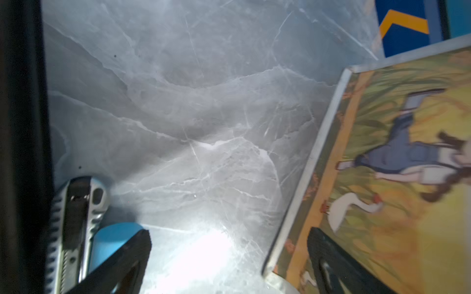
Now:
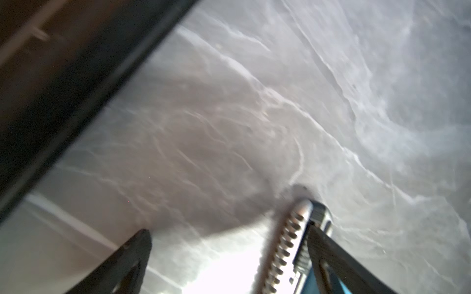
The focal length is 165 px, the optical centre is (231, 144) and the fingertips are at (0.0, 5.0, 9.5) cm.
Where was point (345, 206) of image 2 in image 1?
[138, 170]
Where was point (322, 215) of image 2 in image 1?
[90, 187]
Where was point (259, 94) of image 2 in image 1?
out of view
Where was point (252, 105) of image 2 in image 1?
out of view
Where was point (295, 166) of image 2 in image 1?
[59, 149]
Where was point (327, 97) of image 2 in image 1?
[82, 71]
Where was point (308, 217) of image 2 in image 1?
[66, 195]
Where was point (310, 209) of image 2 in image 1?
[67, 186]
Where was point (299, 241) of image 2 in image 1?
[62, 221]
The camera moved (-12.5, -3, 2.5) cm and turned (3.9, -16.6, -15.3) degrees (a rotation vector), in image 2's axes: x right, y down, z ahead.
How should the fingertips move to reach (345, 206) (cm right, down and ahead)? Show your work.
Same point in image 1: (138, 170)
Lens distortion: small
Corrected for the turn = (138, 170) rotated by (-3.9, 16.6, 15.3) degrees = (188, 161)
Shift in x = 188 − 345 = -157 px
Pixels from centre = 188 − 231 = -43 px
Depth = (focal length × move right − pixels from centre × move ahead) / shift = (165 × (-12.5) − (-43) × 2.5) / (-157) = (-2062.5 − (-107.5)) / (-157) = -1955 / (-157) = 12.5 cm
Right of the camera ≈ 8.7 cm
Down from the camera ≈ 4.4 cm
From the fingertips = (right, down, depth) − fingertips = (8.7, 4.4, 12.5) − (0.0, 5.0, 9.5) = (8.7, -0.6, 3.0) cm
Between the fingers? no
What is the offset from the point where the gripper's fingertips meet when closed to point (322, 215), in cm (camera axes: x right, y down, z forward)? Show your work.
Same point in image 1: (90, 187)
Lens distortion: small
Corrected for the turn = (90, 187) rotated by (-3.9, 16.6, 15.3) degrees = (150, 163)
Shift in x = 150 − 322 = -172 px
Pixels from centre = 150 − 231 = -81 px
Depth = (focal length × move right − pixels from centre × move ahead) / shift = (165 × (-12.5) − (-81) × 2.5) / (-172) = (-2062.5 − (-202.5)) / (-172) = -1860 / (-172) = 10.8 cm
Right of the camera ≈ 6.0 cm
Down from the camera ≈ 4.4 cm
From the fingertips = (right, down, depth) − fingertips = (6.0, 4.4, 10.8) − (0.0, 5.0, 9.5) = (6.0, -0.6, 1.3) cm
Between the fingers? no
